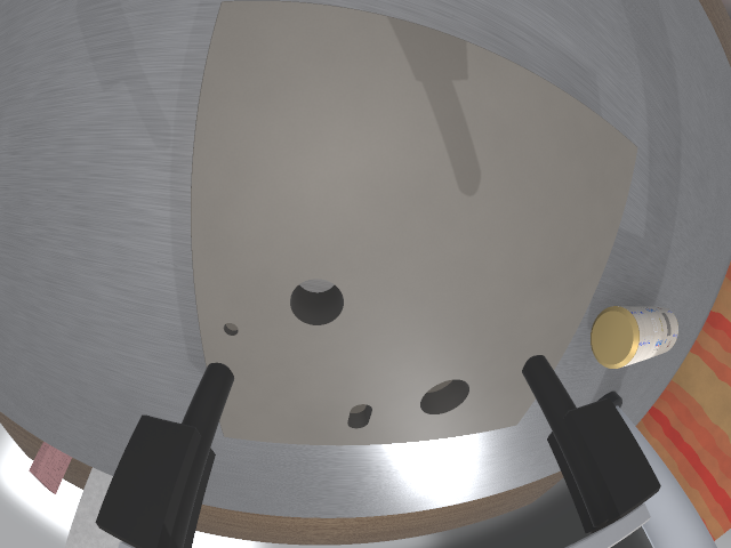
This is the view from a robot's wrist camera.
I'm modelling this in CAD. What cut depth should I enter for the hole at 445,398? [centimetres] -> 1.9 centimetres.
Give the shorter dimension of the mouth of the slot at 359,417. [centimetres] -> 1.3 centimetres.
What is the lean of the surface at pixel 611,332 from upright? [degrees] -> 0 deg.
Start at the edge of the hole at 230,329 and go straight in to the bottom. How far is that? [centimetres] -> 0.4 centimetres.
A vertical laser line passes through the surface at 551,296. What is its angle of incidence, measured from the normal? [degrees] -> 0 deg.
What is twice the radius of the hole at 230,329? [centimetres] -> 0.7 centimetres.
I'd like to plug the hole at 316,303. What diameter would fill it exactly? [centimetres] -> 2.2 centimetres.
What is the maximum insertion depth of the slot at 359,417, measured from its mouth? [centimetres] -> 1.2 centimetres.
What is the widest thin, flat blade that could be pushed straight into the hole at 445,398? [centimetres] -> 3.1 centimetres.
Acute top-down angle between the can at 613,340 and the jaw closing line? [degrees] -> 8 deg.
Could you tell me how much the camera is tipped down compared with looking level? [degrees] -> 64 deg.
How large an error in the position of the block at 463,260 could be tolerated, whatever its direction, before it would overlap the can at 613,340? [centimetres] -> 6.7 centimetres.
